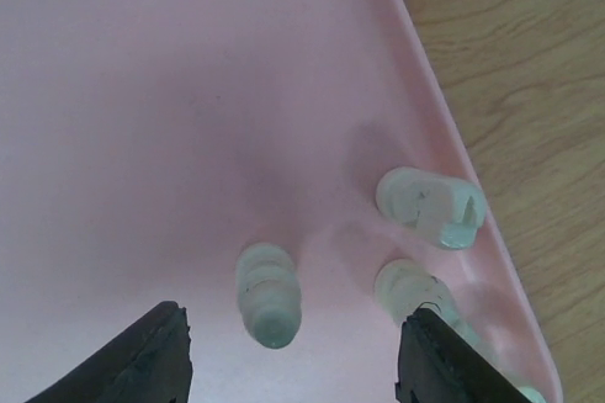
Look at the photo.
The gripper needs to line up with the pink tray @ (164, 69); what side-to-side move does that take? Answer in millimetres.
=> Left: 37 mm.
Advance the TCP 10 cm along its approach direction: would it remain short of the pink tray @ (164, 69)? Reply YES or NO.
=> NO.
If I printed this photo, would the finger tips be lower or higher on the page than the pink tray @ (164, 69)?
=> Lower.
